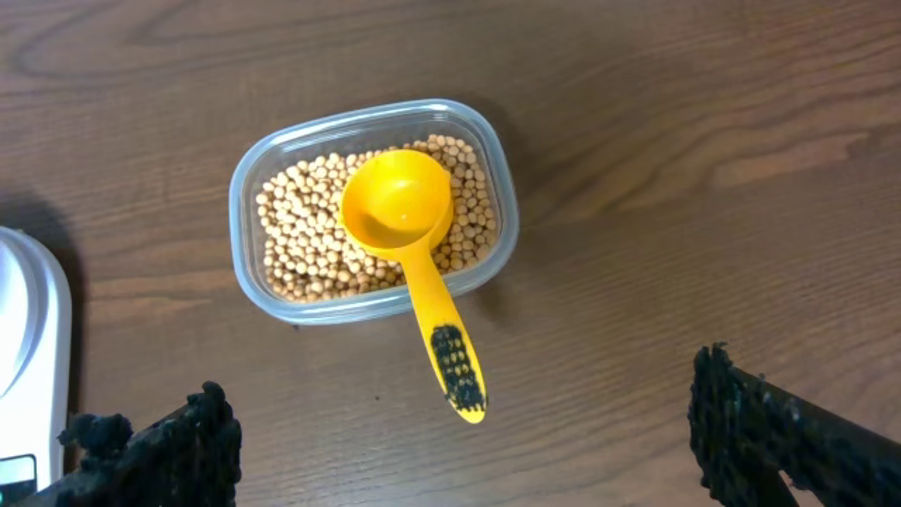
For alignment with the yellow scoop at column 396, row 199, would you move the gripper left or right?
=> left
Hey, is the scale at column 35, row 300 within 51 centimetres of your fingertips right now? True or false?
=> true
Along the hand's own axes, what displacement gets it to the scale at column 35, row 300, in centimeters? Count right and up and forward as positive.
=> (-27.0, -8.1, 18.2)
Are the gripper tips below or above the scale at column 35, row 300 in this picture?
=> below
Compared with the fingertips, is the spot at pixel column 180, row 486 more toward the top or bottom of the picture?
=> bottom
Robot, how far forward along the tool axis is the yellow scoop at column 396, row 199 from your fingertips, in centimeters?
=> 19.9
